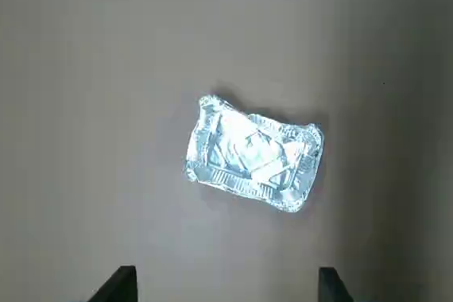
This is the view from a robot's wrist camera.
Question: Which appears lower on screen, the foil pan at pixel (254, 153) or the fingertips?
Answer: the fingertips

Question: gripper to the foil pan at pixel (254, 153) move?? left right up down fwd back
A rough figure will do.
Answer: 17 mm to the right, 32 mm up, 415 mm forward

